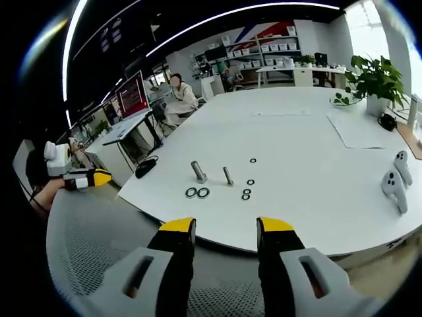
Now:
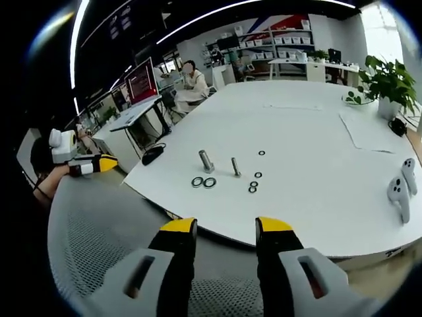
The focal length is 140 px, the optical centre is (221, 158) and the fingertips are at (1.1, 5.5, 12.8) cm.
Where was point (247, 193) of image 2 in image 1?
[241, 200]
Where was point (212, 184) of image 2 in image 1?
[206, 194]
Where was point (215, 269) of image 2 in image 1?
[214, 277]
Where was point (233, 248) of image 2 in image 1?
[231, 255]
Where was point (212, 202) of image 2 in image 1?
[207, 211]
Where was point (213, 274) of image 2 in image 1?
[213, 282]
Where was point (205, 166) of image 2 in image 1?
[198, 177]
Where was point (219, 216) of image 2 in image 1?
[215, 225]
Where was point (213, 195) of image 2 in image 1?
[207, 205]
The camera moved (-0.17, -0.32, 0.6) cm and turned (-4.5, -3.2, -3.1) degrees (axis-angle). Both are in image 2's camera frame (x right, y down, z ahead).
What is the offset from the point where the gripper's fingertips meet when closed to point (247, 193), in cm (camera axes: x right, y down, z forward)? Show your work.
Match in image 1: (241, 200)
Lens distortion: small
Without the rotation = (241, 200) rotated by (4.5, 3.2, 3.1) degrees = (247, 190)
Disparity in y = 190 - 193 = -3 px, too small to triangulate
Depth by eye ≈ 30.9 cm
Right of the camera ≈ 6.1 cm
Down from the camera ≈ 8.1 cm
From the fingertips = (right, down, depth) - fingertips = (6.1, 8.1, 30.9) - (1.1, 5.5, 12.8) = (5.0, 2.6, 18.1) cm
Is that point where the fingertips would close? no
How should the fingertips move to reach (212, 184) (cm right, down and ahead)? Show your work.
Match in image 1: (206, 194)
Lens distortion: small
Without the rotation = (206, 194) rotated by (4.5, 3.2, 3.1) degrees = (212, 182)
Disparity in y = 182 - 184 = -2 px, too small to triangulate
Depth by eye ≈ 35.7 cm
Right of the camera ≈ -2.2 cm
Down from the camera ≈ 6.9 cm
From the fingertips = (right, down, depth) - fingertips = (-2.2, 6.9, 35.7) - (1.1, 5.5, 12.8) = (-3.3, 1.4, 22.9) cm
Is that point where the fingertips would close? no
